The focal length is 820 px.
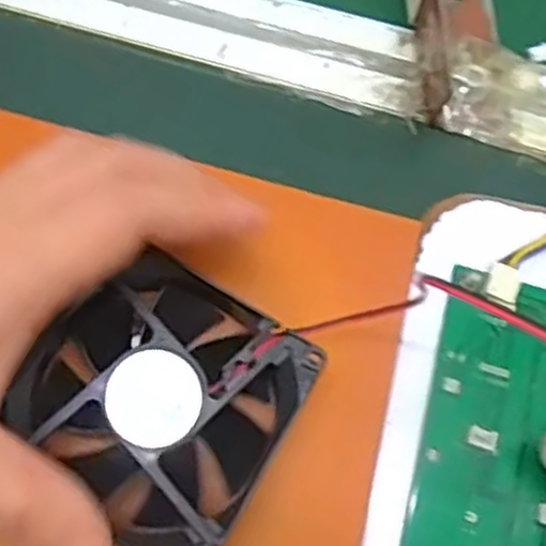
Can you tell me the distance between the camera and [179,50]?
0.341 meters

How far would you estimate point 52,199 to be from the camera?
0.222 metres

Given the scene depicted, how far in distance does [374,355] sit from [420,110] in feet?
0.359

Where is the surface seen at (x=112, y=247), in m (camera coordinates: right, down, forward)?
(-0.044, -0.007, 0.221)

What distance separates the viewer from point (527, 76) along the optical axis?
1.129 feet

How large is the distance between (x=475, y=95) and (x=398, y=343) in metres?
0.113

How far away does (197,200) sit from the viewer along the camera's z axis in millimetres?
235

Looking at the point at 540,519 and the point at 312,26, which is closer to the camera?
the point at 540,519

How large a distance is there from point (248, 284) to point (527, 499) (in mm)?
116

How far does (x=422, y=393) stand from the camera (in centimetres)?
29.4

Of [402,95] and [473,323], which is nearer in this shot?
[473,323]

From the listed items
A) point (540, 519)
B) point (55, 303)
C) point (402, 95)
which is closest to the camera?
point (55, 303)

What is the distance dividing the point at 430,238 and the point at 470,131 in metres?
0.059

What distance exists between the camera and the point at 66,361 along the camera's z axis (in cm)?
27.8

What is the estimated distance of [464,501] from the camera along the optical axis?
0.937 ft

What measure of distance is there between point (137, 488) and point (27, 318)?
0.268 ft

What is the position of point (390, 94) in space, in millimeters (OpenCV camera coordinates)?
(50, -76, 342)

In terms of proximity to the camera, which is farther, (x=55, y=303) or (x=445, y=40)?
(x=445, y=40)

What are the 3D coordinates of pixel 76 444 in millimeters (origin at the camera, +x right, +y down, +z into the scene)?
(-63, 54, 265)

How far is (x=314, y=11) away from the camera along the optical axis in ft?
1.155

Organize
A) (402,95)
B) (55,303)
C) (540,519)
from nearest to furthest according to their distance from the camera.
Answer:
(55,303) < (540,519) < (402,95)

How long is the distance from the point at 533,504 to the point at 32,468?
0.167 metres

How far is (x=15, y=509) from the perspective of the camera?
20.8 cm
